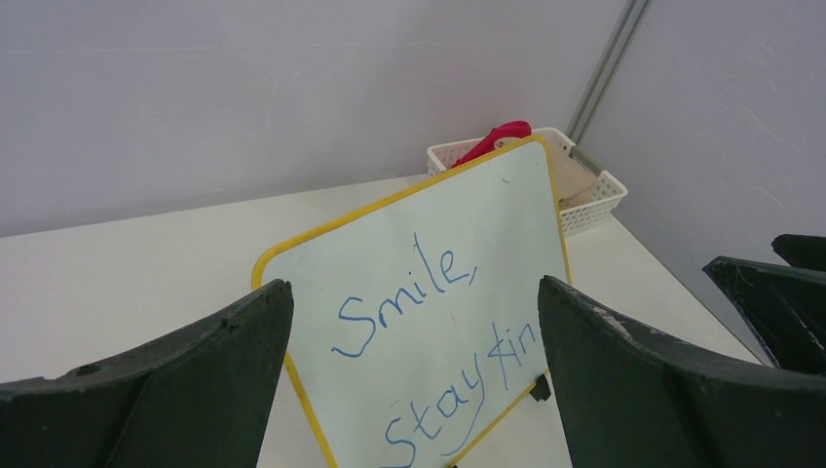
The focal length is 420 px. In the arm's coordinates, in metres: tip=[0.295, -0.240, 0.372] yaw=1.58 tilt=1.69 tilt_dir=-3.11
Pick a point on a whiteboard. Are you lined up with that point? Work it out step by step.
Whiteboard: at (486, 214)
Where the gripper would land if lowered vertically: below the image
Offset right in the image ≈ 0.094 m
Offset up in the image ≈ 0.223 m
Image right, in the arm's axes = (cos(yaw), sin(yaw)) = (cos(1.58), sin(1.58)) = (-0.009, 1.000)
Image up, in the arm's axes = (-sin(yaw), cos(yaw)) = (-1.000, -0.009)
Move = offset right × image right + offset up × image up = 0.094 × (-0.009, 1.000) + 0.223 × (-1.000, -0.009) = (-0.224, 0.092) m
New position = tip + move = (0.295, -0.240) + (-0.224, 0.092) = (0.071, -0.148) m
Length of the move = √((-0.224)² + 0.092²) = 0.242 m
Lined up (within 0.02 m)? 0.242 ≥ 0.02, so no
